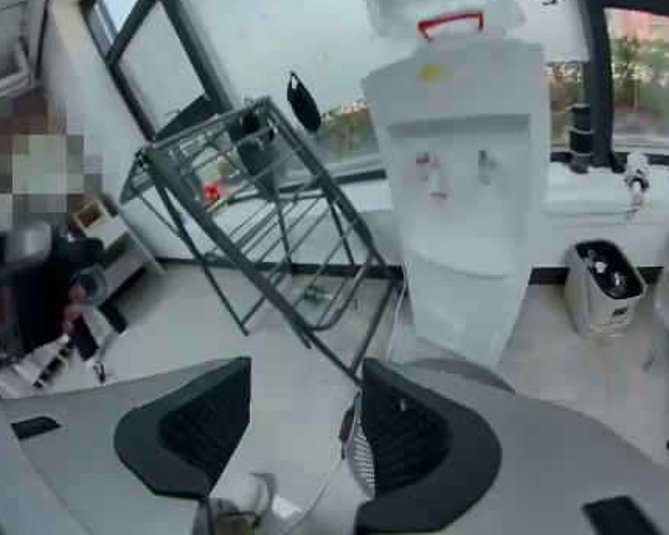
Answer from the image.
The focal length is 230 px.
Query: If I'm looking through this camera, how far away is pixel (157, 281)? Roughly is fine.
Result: Pixel (157, 281) sits about 191 cm away.
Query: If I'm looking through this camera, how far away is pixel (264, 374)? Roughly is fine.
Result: Pixel (264, 374) sits about 92 cm away.
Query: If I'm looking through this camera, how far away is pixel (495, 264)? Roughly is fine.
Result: Pixel (495, 264) sits about 41 cm away.
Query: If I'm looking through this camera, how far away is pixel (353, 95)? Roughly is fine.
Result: Pixel (353, 95) sits about 86 cm away.
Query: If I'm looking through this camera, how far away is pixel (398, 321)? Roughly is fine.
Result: Pixel (398, 321) sits about 92 cm away.
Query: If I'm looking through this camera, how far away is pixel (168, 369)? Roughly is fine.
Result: Pixel (168, 369) sits about 105 cm away.
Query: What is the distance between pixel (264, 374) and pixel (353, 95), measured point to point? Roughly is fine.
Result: roughly 126 cm
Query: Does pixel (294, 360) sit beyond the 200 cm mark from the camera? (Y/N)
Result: N.
